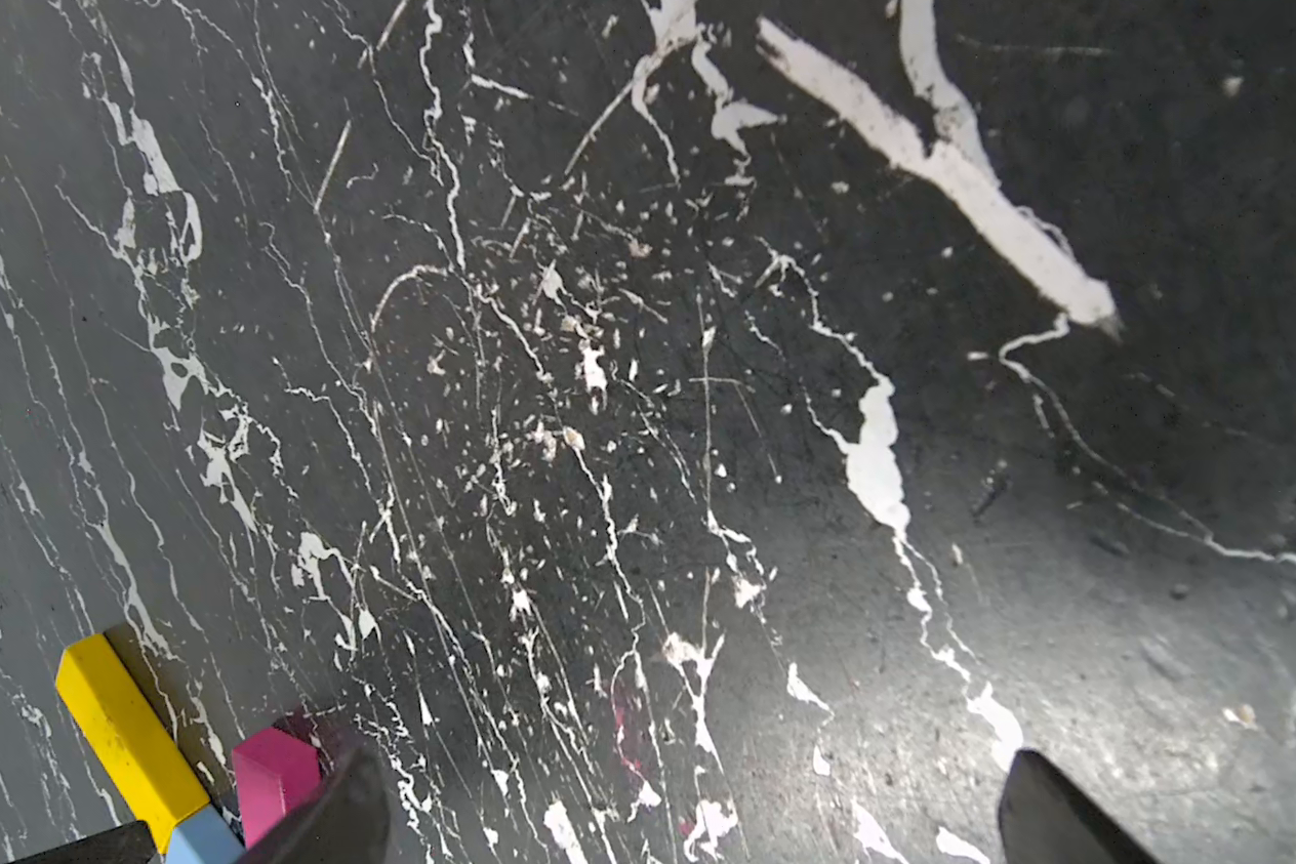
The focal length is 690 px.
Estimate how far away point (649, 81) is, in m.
0.146
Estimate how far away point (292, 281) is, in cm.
20.9
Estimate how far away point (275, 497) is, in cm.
23.3
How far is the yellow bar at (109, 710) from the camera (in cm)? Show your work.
True size ≈ 8.7 cm
Edges: (69, 648), (181, 820)
Size in pixels = √((181 − 69)² + (820 − 648)²) = 205 px
Depth = focal length × true size / size in pixels = 690 × 8.7 / 205 = 29.3 cm
